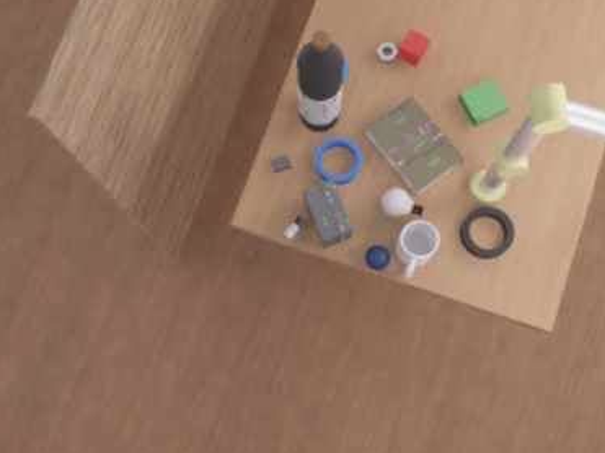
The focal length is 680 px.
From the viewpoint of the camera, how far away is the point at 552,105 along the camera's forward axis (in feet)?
3.45

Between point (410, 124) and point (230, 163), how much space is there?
971 millimetres

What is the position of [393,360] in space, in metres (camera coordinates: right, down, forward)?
(0.292, 0.429, 2.135)

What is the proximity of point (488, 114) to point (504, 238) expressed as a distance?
269 millimetres

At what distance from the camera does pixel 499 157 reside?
1.26 m

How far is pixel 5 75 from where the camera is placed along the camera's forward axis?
242.3cm

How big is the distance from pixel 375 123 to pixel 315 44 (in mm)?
305

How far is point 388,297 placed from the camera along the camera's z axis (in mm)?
2189

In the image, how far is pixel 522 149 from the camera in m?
1.19

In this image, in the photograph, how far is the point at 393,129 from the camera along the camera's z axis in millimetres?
1468

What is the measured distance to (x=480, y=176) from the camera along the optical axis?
1.44 metres

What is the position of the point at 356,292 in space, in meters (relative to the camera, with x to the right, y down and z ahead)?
(0.176, 0.217, 2.195)

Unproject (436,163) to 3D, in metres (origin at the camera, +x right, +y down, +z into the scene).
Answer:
(0.281, -0.129, 1.446)

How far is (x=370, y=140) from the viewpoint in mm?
1499

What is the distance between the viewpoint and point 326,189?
1.40 m
